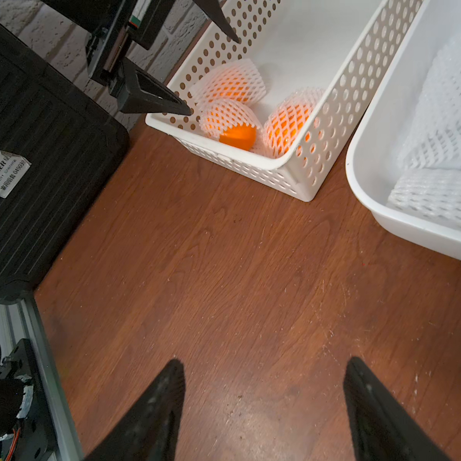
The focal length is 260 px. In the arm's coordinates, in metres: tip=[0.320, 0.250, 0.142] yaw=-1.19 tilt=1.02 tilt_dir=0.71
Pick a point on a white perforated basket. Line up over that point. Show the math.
White perforated basket: at (325, 43)
Spot straight below the gripper: (346, 371)
Offset right in the image ~ 0.022 m (measured parallel to the ground, though from here the point appears left of the landing spot)
Offset up in the image ~ 0.368 m
Image right, in the arm's axes = (cos(yaw), sin(yaw)) = (cos(-1.19), sin(-1.19)) = (0.372, -0.928)
Image up, in the arm's axes = (-sin(yaw), cos(yaw)) = (0.928, 0.372)
Move = offset right * image right + offset up * image up = 0.022 * (0.372, -0.928) + 0.368 * (0.928, 0.372) = (0.350, 0.116) m
Target = tip + move = (0.320, 0.250) + (0.350, 0.116) = (0.670, 0.366) m
Distance to move = sqrt(0.350**2 + 0.116**2) = 0.369 m
Lined up before moving (within 0.02 m)? 0.369 >= 0.02, so no
